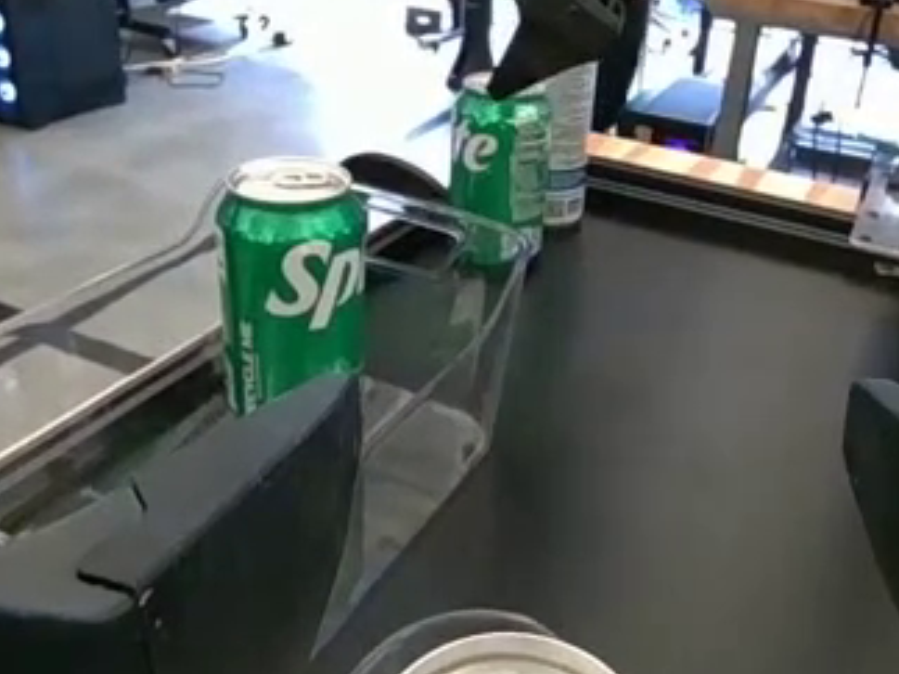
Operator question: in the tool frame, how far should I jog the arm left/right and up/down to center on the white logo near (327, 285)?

Left by 3.9 inches and down by 3.5 inches.

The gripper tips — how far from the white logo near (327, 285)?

12.0 inches.

